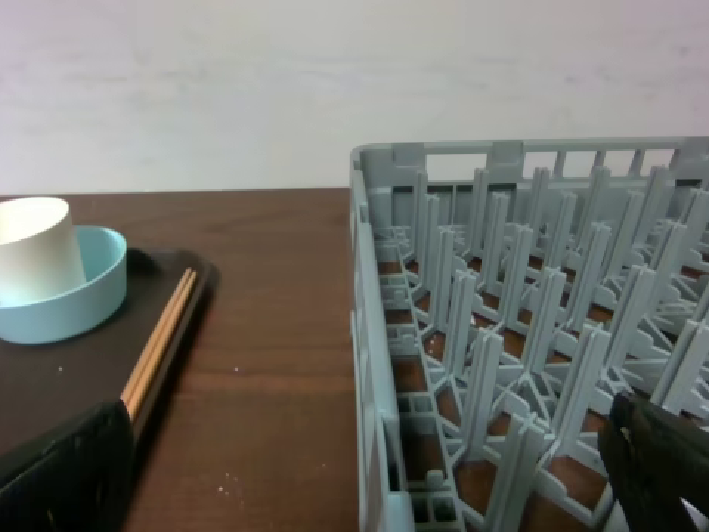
[request] Need depth of pixel [40, 142] from the camera.
[reply] 58.4cm.
[request] For my depth test, please say which of pixel [337, 464] and pixel [11, 58] is the farther object.
[reply] Pixel [11, 58].
[request] I want the depth gap: how far behind pixel [621, 322] is pixel [228, 216]?
[reply] 25.7cm.
[request] How far does pixel [321, 228] lie from the point of view of this shot?
[reply] 52.4cm.
[request] How much distance separates the camera from pixel [640, 247]?
[reply] 43.1cm.
[request] Checking: how far is pixel [321, 228] from pixel [228, 216]?
[reply] 11.4cm.
[request] dist pixel [337, 464] to pixel [640, 247]?
[reply] 33.8cm.
[request] How far is pixel [40, 142] located from pixel [621, 322]?
[reply] 64.8cm.
